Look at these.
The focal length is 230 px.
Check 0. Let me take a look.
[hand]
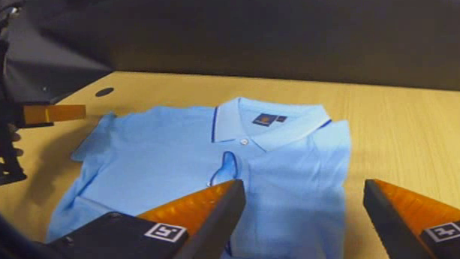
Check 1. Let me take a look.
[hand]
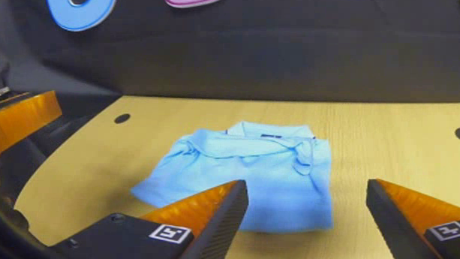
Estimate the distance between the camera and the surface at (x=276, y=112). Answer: 54.4 centimetres
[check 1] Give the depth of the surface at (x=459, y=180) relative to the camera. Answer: 22.6 centimetres
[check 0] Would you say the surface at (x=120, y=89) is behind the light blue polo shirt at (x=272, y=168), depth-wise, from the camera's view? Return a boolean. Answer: true
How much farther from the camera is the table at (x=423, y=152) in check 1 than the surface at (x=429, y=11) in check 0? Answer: 12.3 centimetres
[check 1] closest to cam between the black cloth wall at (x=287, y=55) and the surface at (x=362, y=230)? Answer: the surface at (x=362, y=230)
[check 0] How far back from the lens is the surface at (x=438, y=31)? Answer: 20.8 centimetres
